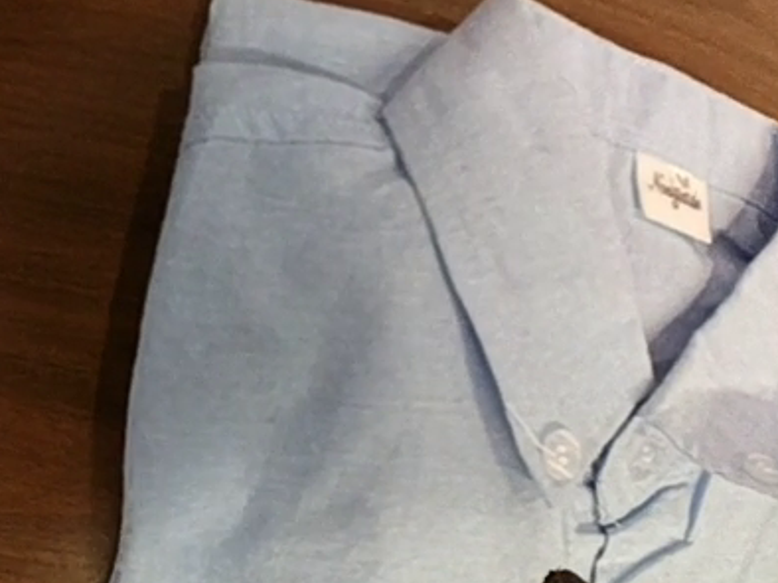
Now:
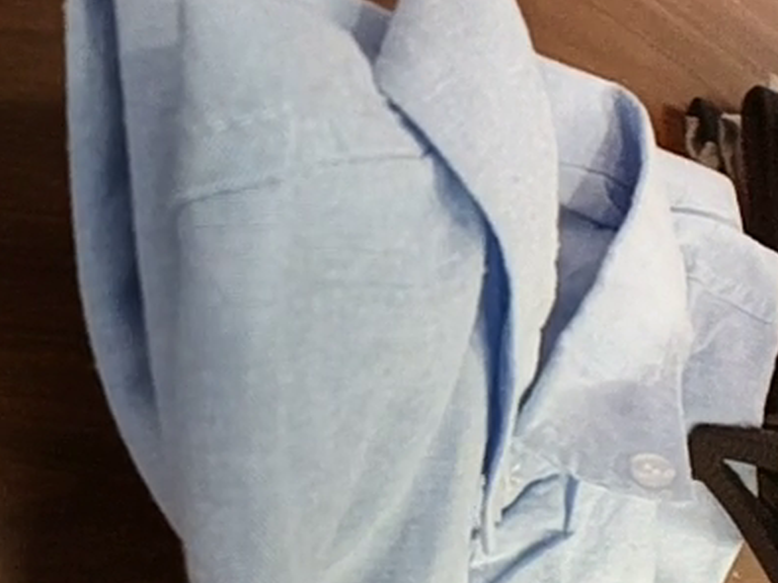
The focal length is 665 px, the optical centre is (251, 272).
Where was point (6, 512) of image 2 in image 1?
hidden
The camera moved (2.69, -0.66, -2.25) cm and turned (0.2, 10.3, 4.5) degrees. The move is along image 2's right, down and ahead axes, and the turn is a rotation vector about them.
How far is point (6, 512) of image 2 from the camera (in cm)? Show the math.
Same point in image 1: hidden, so can't triangulate
Depth by eye ≈ 17.4 cm
